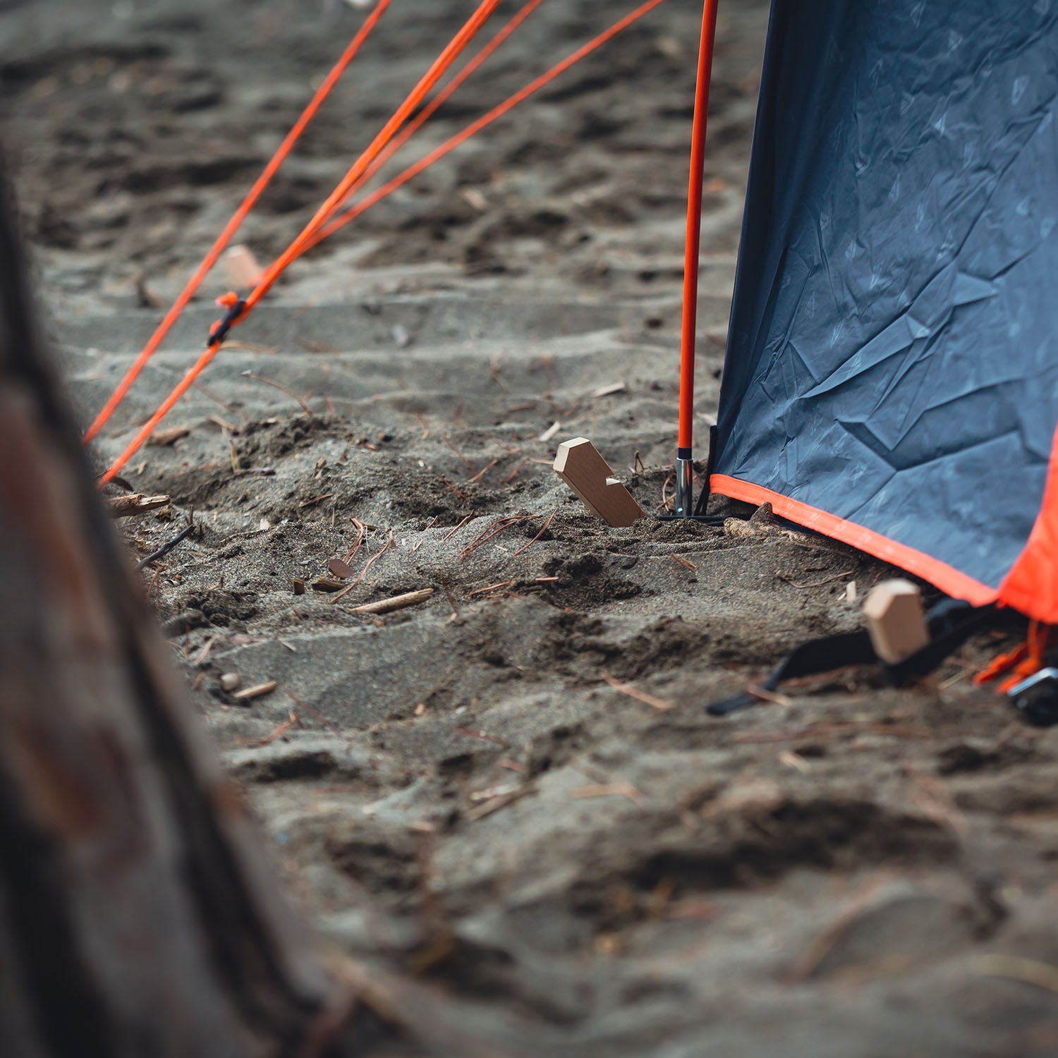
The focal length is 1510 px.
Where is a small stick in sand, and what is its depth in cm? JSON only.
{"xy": [395, 602], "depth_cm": 102.1}
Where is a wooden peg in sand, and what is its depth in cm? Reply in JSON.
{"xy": [596, 482], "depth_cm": 111.8}
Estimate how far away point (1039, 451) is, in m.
0.912
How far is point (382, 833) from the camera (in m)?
0.795
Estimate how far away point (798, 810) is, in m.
0.758
